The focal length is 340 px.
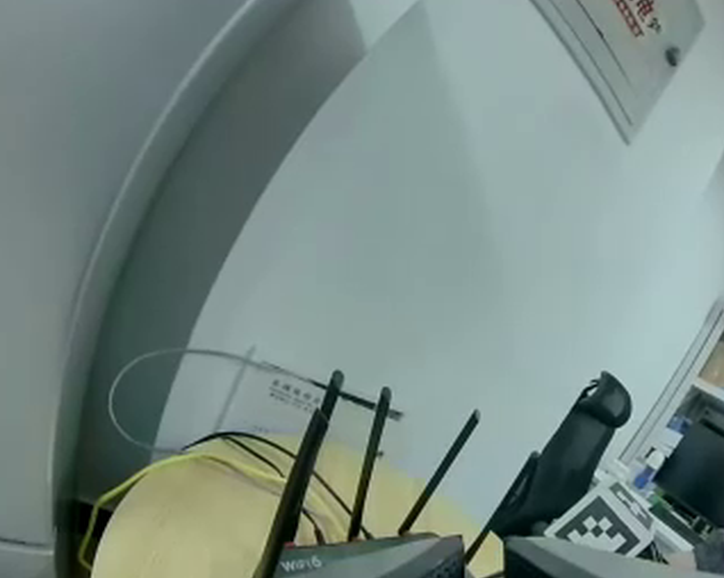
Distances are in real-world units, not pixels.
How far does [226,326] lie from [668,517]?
1835mm

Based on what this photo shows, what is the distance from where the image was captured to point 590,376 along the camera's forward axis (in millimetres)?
815

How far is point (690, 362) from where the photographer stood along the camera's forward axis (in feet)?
4.13

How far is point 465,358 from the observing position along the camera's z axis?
26.81 inches

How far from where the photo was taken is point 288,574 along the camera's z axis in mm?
250

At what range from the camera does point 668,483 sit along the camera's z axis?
3.180 ft

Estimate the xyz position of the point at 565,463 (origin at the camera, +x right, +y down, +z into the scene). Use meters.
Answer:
(0.694, 0.616, 0.960)

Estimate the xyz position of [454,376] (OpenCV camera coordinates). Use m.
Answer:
(0.185, 0.180, 0.683)

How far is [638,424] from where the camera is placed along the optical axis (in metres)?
1.28

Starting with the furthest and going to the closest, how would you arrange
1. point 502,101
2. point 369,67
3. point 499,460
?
point 499,460, point 502,101, point 369,67

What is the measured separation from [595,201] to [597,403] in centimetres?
73.0

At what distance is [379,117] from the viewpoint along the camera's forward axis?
0.54 m

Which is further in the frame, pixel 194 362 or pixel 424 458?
pixel 424 458

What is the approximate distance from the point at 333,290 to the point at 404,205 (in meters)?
0.18

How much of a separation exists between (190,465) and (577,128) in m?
0.87

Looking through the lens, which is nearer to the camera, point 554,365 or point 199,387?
point 199,387

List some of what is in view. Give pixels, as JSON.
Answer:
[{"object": "router", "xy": [315, 563]}]

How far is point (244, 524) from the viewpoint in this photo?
0.34 metres
